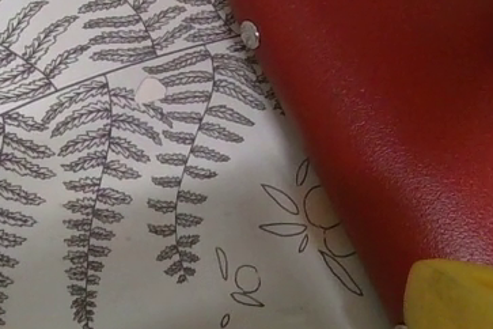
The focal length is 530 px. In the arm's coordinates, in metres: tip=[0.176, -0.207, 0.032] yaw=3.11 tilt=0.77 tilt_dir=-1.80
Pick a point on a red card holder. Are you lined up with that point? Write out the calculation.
Red card holder: at (401, 19)
Going straight down, the gripper lands at: (170, 276)
Error right in the picture ≈ 0.049 m
Error up in the picture ≈ 0.054 m
Picture right, in the arm's axes = (cos(yaw), sin(yaw)) = (cos(3.11), sin(3.11)) = (-1.000, 0.032)
Picture up, in the arm's axes = (-sin(yaw), cos(yaw)) = (-0.032, -1.000)
Move = error right * picture right + error up * picture up = 0.049 * (-1.000, 0.032) + 0.054 * (-0.032, -1.000) = (-0.051, -0.052) m
Goal = tip + move = (0.176, -0.207) + (-0.051, -0.052) = (0.125, -0.259) m
Distance to move = sqrt((-0.051)^2 + (-0.052)^2) = 0.073 m
Lined up (within 0.02 m)? 0.073 >= 0.02, so no
